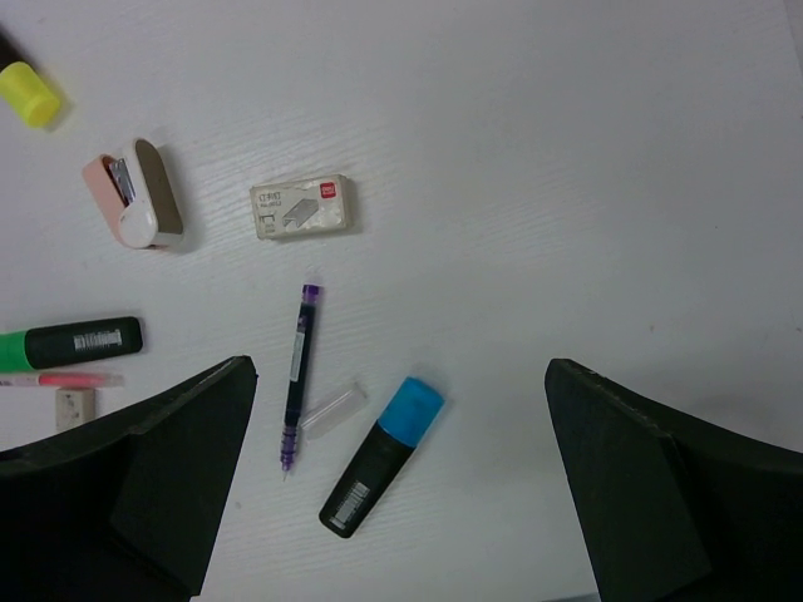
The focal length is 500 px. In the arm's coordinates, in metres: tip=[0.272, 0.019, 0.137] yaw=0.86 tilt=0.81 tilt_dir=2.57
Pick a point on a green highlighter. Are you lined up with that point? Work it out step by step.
Green highlighter: pixel (45, 348)
Going straight down, the gripper lands at: (437, 322)
Offset right in the picture ≈ -0.247 m
Offset up in the picture ≈ -0.016 m
Picture right, in the arm's axes = (cos(yaw), sin(yaw)) = (cos(0.86), sin(0.86)) = (0.652, 0.758)
Picture up, in the arm's axes = (-sin(yaw), cos(yaw)) = (-0.758, 0.652)
Move = offset right × picture right + offset up × picture up = -0.247 × (0.652, 0.758) + (-0.016) × (-0.758, 0.652) = (-0.149, -0.198) m
Target = tip + move = (0.272, 0.019) + (-0.149, -0.198) = (0.123, -0.179) m
Distance to move = √((-0.149)² + (-0.198)²) = 0.248 m
Lined up (within 0.02 m)? 0.248 ≥ 0.02, so no
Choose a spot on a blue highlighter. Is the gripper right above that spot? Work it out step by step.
Blue highlighter: pixel (394, 438)
Going straight down, the gripper lands at: (437, 322)
Offset right in the picture ≈ -0.023 m
Offset up in the picture ≈ -0.064 m
Picture right, in the arm's axes = (cos(yaw), sin(yaw)) = (cos(0.86), sin(0.86)) = (0.652, 0.758)
Picture up, in the arm's axes = (-sin(yaw), cos(yaw)) = (-0.758, 0.652)
Move = offset right × picture right + offset up × picture up = -0.023 × (0.652, 0.758) + (-0.064) × (-0.758, 0.652) = (0.034, -0.059) m
Target = tip + move = (0.272, 0.019) + (0.034, -0.059) = (0.306, -0.040) m
Distance to move = √(0.034² + (-0.059)²) = 0.068 m
Lined up (within 0.02 m)? 0.068 ≥ 0.02, so no
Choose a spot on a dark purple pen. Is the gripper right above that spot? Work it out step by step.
Dark purple pen: pixel (310, 291)
Going straight down, the gripper lands at: (437, 322)
Offset right in the picture ≈ -0.074 m
Offset up in the picture ≈ 0.018 m
Picture right, in the arm's axes = (cos(yaw), sin(yaw)) = (cos(0.86), sin(0.86)) = (0.652, 0.758)
Picture up, in the arm's axes = (-sin(yaw), cos(yaw)) = (-0.758, 0.652)
Move = offset right × picture right + offset up × picture up = -0.074 × (0.652, 0.758) + 0.018 × (-0.758, 0.652) = (-0.062, -0.044) m
Target = tip + move = (0.272, 0.019) + (-0.062, -0.044) = (0.210, -0.025) m
Distance to move = √((-0.062)² + (-0.044)²) = 0.076 m
Lined up (within 0.02 m)? 0.076 ≥ 0.02, so no
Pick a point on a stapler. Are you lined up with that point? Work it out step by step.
Stapler: pixel (129, 187)
Going straight down, the gripper lands at: (437, 322)
Offset right in the picture ≈ -0.176 m
Offset up in the picture ≈ 0.080 m
Picture right, in the arm's axes = (cos(yaw), sin(yaw)) = (cos(0.86), sin(0.86)) = (0.652, 0.758)
Picture up, in the arm's axes = (-sin(yaw), cos(yaw)) = (-0.758, 0.652)
Move = offset right × picture right + offset up × picture up = -0.176 × (0.652, 0.758) + 0.080 × (-0.758, 0.652) = (-0.175, -0.081) m
Target = tip + move = (0.272, 0.019) + (-0.175, -0.081) = (0.097, -0.062) m
Distance to move = √((-0.175)² + (-0.081)²) = 0.193 m
Lined up (within 0.02 m)? 0.193 ≥ 0.02, so no
